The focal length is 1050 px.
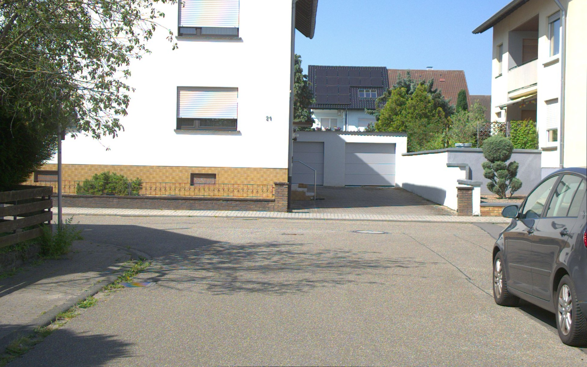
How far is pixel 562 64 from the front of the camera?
33.7 m

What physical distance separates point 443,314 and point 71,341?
3.94m

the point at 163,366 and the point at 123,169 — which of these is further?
the point at 123,169

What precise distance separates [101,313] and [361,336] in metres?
2.94

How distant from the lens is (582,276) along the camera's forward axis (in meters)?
8.80

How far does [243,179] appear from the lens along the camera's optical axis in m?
31.9

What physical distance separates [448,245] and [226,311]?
9.80 metres

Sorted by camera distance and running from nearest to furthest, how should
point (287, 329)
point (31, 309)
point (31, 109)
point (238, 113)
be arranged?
point (287, 329), point (31, 309), point (31, 109), point (238, 113)

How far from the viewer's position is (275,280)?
1375 centimetres

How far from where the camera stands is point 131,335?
939 centimetres

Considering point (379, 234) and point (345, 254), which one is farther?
point (379, 234)

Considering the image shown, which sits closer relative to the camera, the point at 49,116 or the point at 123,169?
the point at 49,116

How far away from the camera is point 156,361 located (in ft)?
26.5

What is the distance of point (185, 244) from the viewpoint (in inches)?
744

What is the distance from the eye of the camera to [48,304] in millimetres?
11191

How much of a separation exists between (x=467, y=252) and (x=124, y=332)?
10008 mm

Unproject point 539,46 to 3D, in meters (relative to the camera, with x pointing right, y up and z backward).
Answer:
(9.67, 5.14, -40.84)

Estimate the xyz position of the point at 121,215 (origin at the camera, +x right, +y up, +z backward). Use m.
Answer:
(-4.36, -0.92, -26.90)

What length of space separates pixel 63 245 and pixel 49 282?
3157mm

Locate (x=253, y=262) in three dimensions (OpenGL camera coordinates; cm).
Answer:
(-58, -126, -1598)

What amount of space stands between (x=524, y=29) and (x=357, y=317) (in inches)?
1266

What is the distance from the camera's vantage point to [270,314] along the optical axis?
419 inches

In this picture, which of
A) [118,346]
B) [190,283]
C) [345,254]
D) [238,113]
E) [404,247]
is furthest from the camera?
[238,113]
